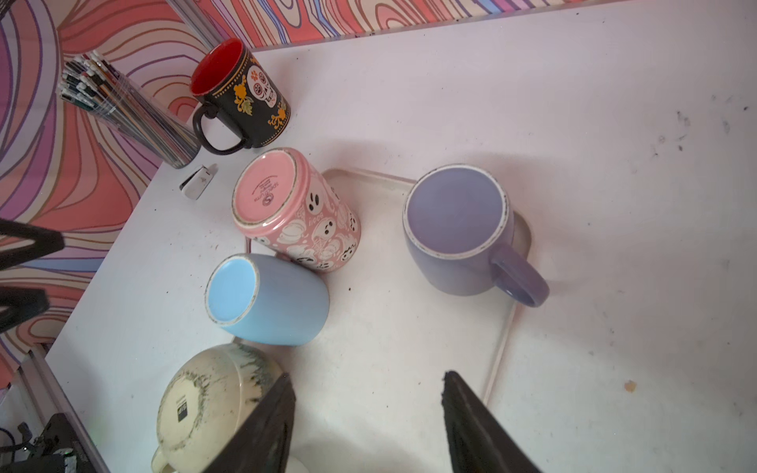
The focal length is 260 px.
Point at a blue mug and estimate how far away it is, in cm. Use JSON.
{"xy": [266, 299], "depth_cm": 22.0}
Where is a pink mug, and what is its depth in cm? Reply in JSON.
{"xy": [290, 212], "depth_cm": 21.8}
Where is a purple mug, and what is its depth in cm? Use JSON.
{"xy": [458, 219], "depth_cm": 19.1}
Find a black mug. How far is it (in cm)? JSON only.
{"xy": [235, 91], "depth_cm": 37.6}
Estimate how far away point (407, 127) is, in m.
0.35
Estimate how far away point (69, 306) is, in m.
0.56
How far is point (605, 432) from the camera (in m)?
0.18
